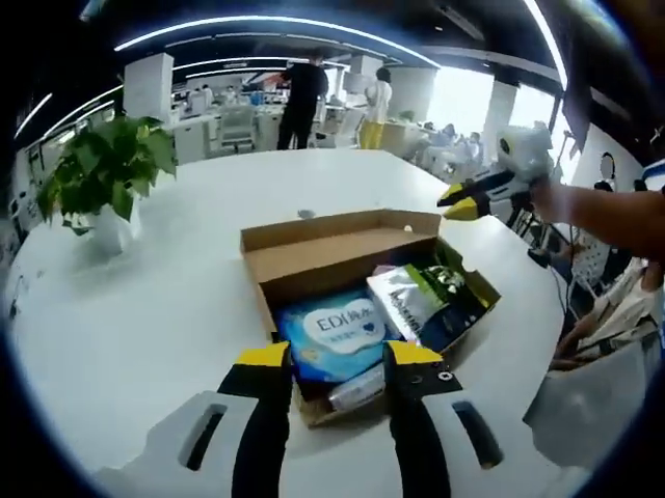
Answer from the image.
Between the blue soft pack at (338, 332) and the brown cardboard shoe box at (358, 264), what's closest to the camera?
the blue soft pack
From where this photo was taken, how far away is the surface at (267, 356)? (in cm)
8.6 centimeters
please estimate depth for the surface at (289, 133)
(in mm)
2466 millimeters
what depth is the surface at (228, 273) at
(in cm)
33.5 centimeters
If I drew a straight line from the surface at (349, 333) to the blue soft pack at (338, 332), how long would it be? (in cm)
1.4 centimeters
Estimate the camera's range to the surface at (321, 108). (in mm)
4414 millimeters
